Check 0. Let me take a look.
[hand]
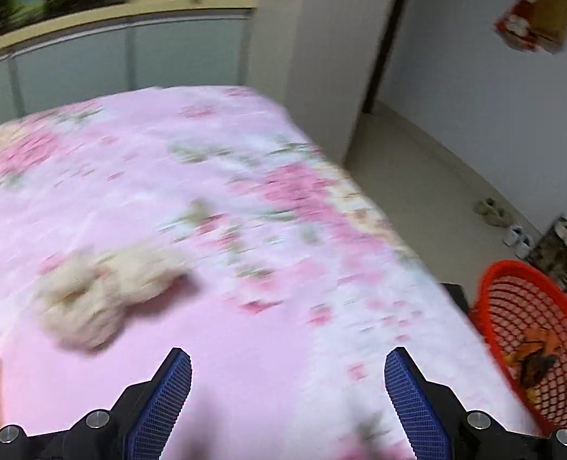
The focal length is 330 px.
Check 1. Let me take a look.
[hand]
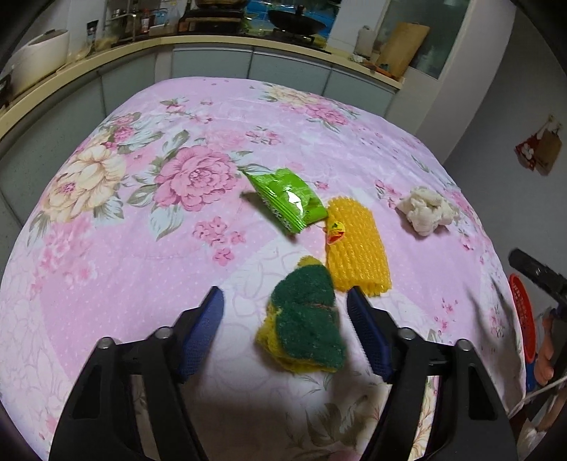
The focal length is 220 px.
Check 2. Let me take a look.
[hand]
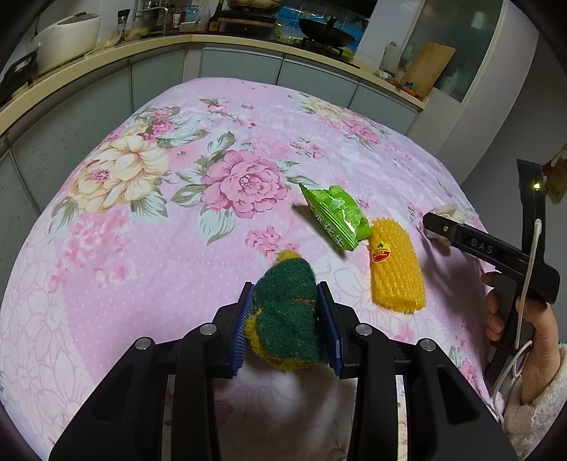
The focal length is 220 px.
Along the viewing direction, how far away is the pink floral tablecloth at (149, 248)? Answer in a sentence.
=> The z-distance from the camera to the pink floral tablecloth at (149, 248) is 127 mm.
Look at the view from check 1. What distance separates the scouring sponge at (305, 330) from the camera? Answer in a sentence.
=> The range from the camera to the scouring sponge at (305, 330) is 92 mm.
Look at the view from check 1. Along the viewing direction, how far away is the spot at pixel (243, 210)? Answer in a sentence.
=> In camera coordinates, the spot at pixel (243, 210) has a depth of 166 mm.
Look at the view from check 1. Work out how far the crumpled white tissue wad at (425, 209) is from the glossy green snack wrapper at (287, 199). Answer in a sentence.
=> The actual distance between the crumpled white tissue wad at (425, 209) and the glossy green snack wrapper at (287, 199) is close to 142 mm.
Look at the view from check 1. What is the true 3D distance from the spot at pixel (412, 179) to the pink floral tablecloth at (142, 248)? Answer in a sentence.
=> From the spot at pixel (412, 179) to the pink floral tablecloth at (142, 248) it is 336 mm.
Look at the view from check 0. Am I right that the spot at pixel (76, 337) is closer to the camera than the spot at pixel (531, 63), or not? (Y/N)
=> Y.
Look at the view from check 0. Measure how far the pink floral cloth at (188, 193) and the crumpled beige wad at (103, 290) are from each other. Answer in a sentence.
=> The 3D distance between the pink floral cloth at (188, 193) and the crumpled beige wad at (103, 290) comes to 123 mm.
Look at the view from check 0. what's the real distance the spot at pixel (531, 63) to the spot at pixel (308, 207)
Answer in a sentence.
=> The segment joining the spot at pixel (531, 63) and the spot at pixel (308, 207) has a length of 1897 mm.
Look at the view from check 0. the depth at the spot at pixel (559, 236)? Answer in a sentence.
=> From where the picture was taken, the spot at pixel (559, 236) is about 1229 mm away.
